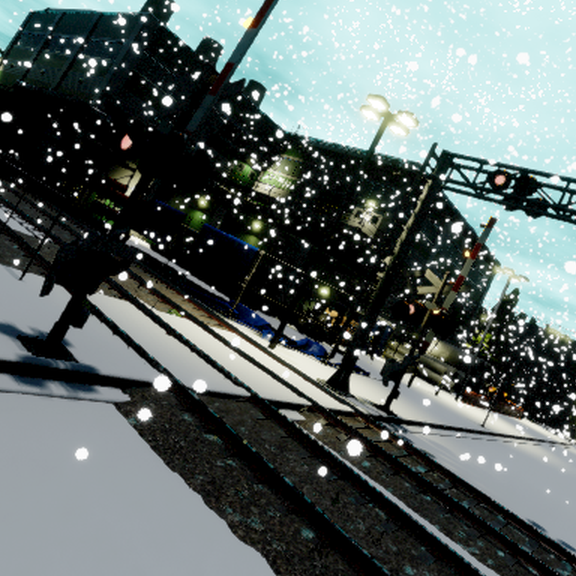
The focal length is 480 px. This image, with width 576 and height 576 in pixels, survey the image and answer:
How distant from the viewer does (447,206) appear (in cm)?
3795

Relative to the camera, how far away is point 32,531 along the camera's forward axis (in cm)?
467

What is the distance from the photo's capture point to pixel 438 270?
146 ft

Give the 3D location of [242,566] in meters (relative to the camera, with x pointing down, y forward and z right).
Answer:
(2.84, 5.45, -0.42)

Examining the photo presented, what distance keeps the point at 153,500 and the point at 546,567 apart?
7102 millimetres

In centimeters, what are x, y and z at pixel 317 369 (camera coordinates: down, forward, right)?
(291, 1812, 120)

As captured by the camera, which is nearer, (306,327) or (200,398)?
(200,398)

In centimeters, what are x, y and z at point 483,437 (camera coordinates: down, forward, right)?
(723, 2339, 970)

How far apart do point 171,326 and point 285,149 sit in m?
35.2

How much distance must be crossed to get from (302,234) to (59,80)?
2314 cm

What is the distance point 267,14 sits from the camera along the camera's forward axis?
7.27 meters

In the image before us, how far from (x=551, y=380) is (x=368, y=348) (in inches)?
1619

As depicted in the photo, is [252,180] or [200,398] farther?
[252,180]

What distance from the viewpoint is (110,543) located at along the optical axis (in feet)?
16.2

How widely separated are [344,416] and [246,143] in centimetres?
3542

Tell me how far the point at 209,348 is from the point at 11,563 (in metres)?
8.98

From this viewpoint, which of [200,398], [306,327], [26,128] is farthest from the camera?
[26,128]

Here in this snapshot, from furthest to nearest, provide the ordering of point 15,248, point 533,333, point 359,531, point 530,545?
point 533,333, point 15,248, point 530,545, point 359,531

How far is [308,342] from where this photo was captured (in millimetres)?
22304

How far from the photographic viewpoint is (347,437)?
11406 mm

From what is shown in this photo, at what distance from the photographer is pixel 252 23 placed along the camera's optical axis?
24.3ft

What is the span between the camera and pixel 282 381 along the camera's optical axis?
43.1 feet

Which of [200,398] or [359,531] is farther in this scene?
[200,398]
